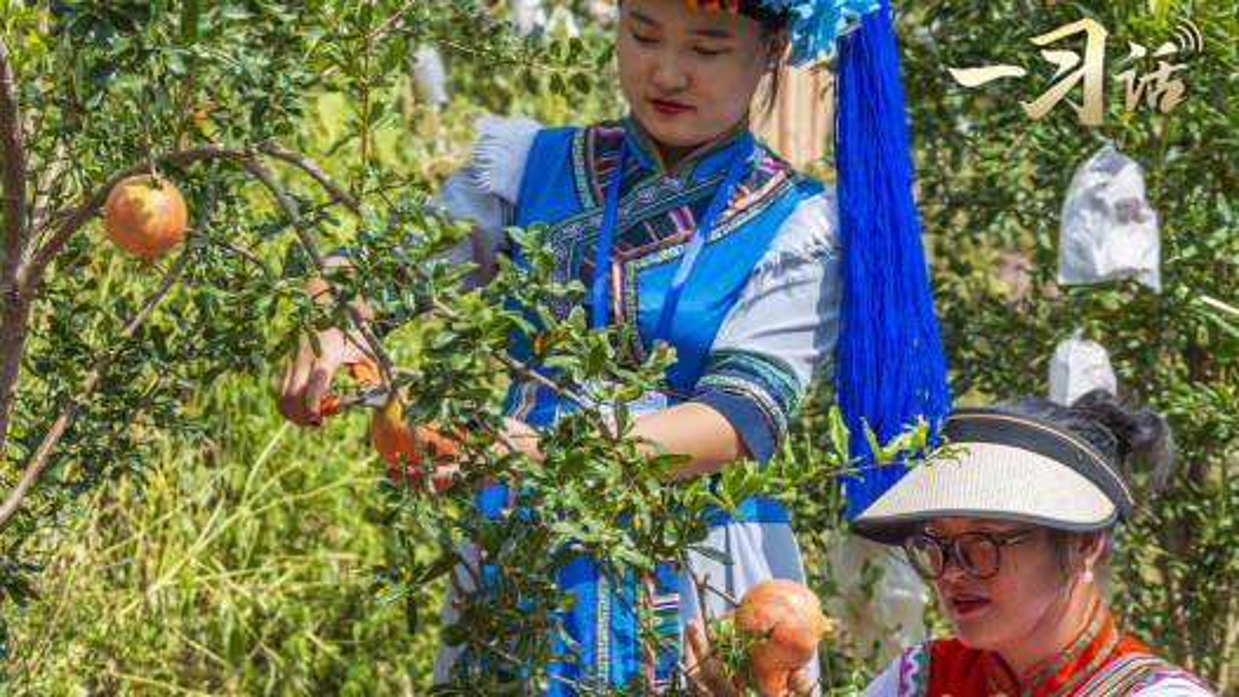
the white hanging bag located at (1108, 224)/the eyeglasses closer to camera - the eyeglasses
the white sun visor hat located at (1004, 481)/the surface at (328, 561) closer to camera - the white sun visor hat located at (1004, 481)
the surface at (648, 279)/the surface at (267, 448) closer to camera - the surface at (648, 279)
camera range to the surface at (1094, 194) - 242 centimetres
